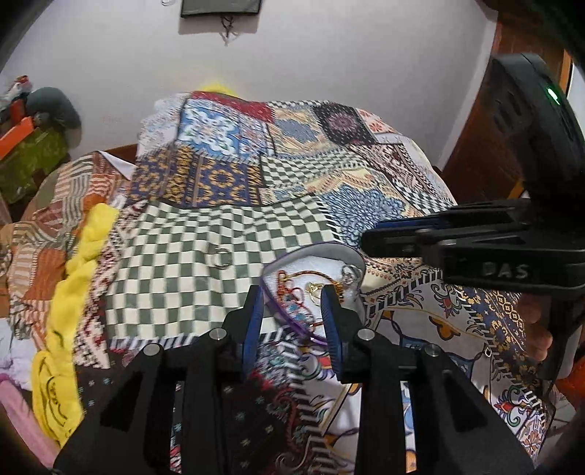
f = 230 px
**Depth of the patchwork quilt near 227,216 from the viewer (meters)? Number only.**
0.278

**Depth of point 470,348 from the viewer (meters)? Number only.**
0.145

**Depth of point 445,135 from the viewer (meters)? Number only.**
1.612

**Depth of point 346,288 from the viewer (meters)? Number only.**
0.198

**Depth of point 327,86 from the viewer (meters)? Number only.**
1.142

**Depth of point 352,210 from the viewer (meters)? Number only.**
0.303

